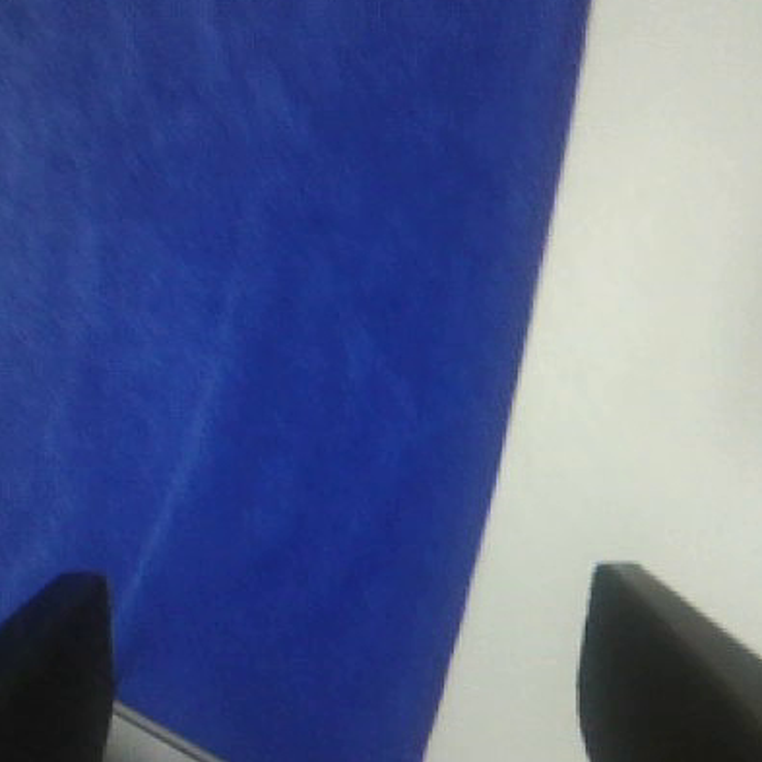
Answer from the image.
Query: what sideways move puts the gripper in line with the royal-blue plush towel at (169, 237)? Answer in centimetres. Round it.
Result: Probably 5 cm to the left.
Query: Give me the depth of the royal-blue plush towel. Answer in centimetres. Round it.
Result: Approximately 32 cm.
